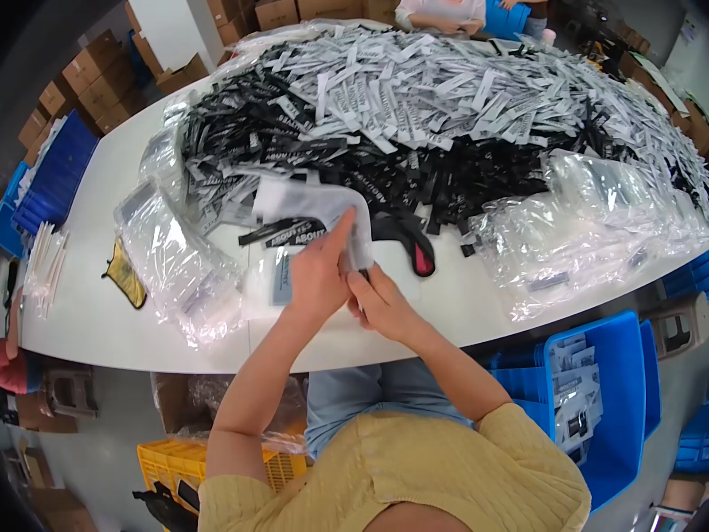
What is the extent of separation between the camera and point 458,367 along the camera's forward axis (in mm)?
327

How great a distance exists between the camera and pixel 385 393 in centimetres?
52.8

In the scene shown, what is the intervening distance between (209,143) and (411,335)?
61.2cm

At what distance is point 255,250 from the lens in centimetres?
51.5

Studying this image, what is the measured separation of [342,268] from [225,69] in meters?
0.942

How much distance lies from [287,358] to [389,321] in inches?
5.15

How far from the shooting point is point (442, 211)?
484 millimetres

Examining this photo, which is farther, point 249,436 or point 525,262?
point 525,262

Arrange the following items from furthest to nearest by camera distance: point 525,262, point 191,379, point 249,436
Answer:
point 191,379
point 525,262
point 249,436

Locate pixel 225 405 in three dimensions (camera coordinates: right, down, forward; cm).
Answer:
(-16.0, 17.0, 27.5)

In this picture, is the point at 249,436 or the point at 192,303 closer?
the point at 249,436

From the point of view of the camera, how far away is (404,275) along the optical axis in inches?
17.72

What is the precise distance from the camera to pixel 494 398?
0.322m

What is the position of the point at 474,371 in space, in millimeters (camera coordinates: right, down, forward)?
(163, 144, 325)

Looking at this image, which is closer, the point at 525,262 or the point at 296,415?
the point at 525,262

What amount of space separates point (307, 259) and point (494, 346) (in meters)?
0.703

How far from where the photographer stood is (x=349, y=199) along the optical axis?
0.324m

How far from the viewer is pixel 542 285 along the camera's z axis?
389mm

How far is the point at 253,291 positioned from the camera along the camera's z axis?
1.478 ft

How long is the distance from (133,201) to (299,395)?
24.96 inches

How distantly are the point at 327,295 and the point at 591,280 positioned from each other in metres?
0.501

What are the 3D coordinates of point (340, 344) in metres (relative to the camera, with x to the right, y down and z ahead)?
(-0.025, 0.135, 0.460)

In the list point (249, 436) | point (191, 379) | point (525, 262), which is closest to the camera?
point (249, 436)
